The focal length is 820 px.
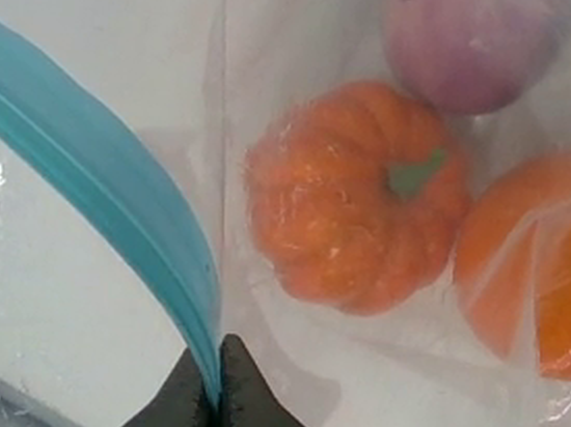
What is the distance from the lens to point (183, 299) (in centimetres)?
11.5

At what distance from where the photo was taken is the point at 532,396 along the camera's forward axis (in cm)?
31.1

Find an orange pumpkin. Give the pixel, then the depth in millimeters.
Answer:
[358, 197], 295 millimeters

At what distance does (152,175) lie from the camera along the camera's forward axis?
125 millimetres

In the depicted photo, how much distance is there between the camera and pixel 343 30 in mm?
336

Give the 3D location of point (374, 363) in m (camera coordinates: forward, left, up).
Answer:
(0.336, -0.036, -0.063)

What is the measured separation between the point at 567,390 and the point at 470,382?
3.8 centimetres

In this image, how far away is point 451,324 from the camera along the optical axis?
0.313 meters

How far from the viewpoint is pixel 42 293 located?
0.408 m

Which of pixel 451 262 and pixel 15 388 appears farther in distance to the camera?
pixel 15 388

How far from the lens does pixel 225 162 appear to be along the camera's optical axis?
0.355 m

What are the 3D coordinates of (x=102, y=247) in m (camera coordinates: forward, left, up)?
(0.391, 0.089, -0.017)

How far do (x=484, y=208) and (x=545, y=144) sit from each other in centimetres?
3.3

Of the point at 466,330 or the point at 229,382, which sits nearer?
the point at 229,382

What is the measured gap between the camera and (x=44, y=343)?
16.16 inches

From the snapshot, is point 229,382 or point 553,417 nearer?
point 229,382

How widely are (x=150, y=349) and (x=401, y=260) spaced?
0.488 ft

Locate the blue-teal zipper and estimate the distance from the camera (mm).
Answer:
[65,135], 115 mm

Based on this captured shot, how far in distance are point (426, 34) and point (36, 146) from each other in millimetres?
223
